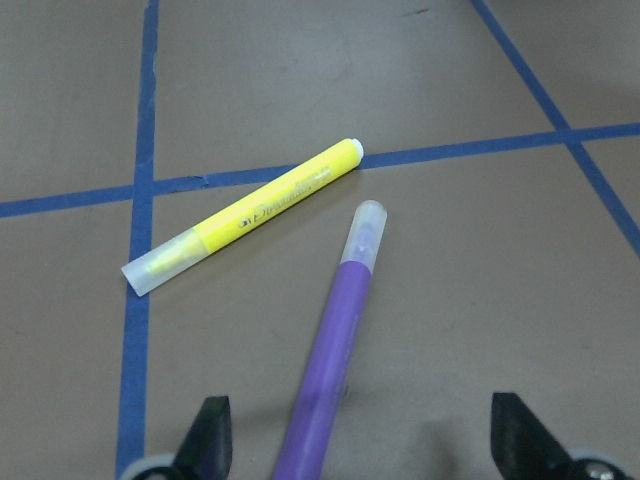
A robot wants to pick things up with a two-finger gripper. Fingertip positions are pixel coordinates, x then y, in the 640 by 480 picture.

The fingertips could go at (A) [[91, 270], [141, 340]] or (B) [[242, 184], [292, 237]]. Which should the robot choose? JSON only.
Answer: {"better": "B", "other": "misses"}

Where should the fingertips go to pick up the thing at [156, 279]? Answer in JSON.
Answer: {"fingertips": [[237, 193], [276, 239]]}

